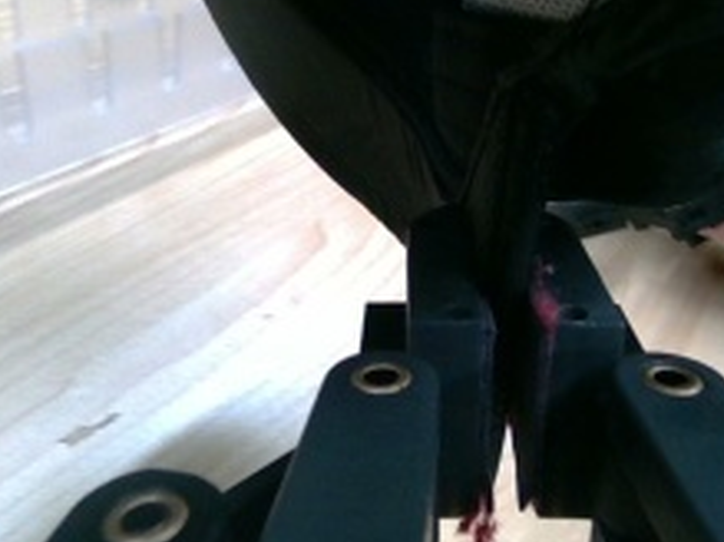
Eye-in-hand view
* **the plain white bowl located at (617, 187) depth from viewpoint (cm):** not found
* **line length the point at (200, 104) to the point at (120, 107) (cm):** 5
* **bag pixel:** (705, 11)
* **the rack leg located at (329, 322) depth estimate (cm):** not visible
